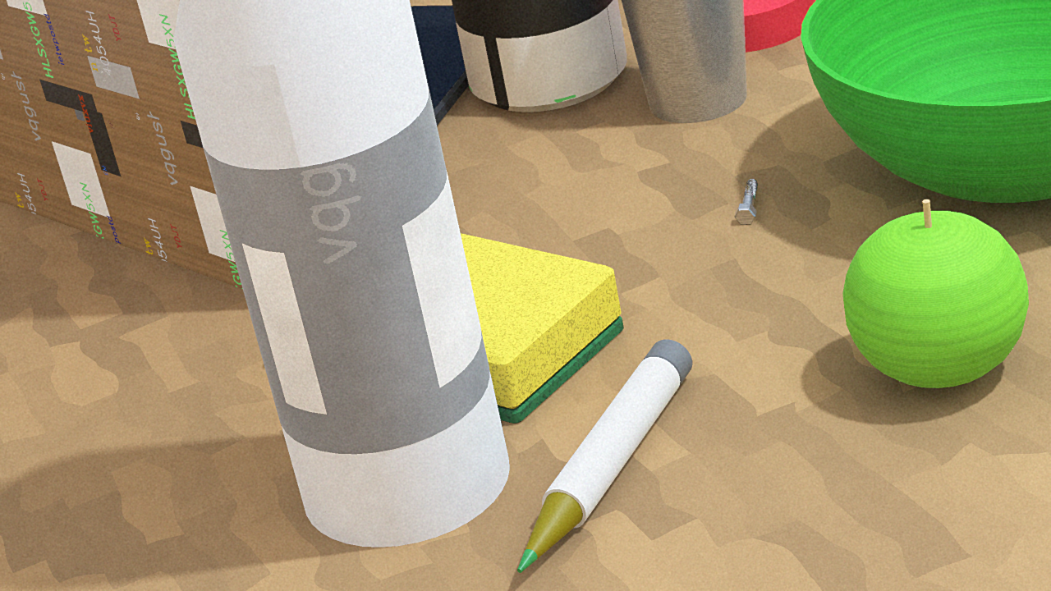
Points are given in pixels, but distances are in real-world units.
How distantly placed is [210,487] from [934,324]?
0.891ft

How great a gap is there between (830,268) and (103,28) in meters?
0.32

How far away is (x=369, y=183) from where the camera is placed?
68.3 cm

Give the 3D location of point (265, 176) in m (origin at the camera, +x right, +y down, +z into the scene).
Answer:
(-0.082, -0.037, 0.680)

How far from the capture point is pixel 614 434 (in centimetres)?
75.8

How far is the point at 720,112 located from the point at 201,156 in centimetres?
24.3

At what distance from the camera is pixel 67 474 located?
0.83 m

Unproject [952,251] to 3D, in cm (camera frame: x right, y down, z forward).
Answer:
(14.7, -1.5, 74.4)

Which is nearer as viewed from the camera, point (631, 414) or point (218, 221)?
point (631, 414)

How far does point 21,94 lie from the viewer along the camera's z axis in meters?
0.98

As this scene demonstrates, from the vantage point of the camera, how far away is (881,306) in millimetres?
748

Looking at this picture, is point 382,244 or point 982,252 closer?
point 382,244

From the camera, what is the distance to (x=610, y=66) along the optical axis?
102.6cm

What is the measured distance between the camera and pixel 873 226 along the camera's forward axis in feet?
2.89

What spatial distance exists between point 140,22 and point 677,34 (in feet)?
0.79

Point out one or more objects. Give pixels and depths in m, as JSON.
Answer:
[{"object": "marker", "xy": [608, 446], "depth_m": 0.753}]

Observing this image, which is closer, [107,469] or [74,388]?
[107,469]

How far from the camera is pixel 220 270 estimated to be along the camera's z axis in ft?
3.06
